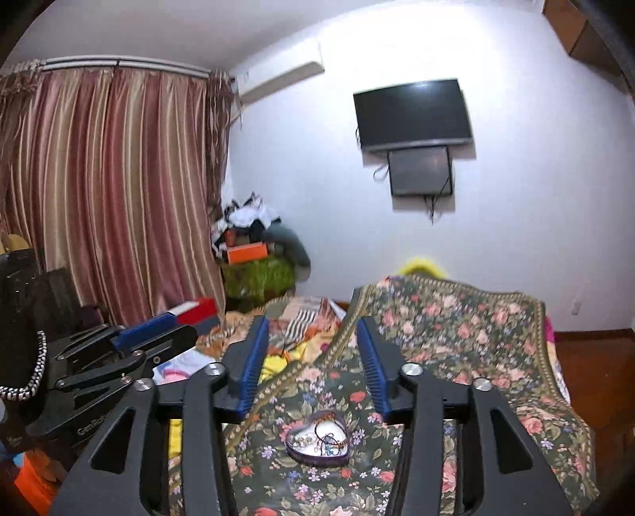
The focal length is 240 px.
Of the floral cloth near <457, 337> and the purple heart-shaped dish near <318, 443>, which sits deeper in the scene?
the floral cloth
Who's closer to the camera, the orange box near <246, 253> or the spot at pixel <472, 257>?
the spot at pixel <472, 257>
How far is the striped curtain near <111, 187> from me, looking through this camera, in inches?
around 49.0 in
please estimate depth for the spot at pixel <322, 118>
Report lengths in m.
around 1.615 m
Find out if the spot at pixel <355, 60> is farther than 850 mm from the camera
yes
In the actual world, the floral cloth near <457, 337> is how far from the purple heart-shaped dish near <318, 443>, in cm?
around 53.3 cm
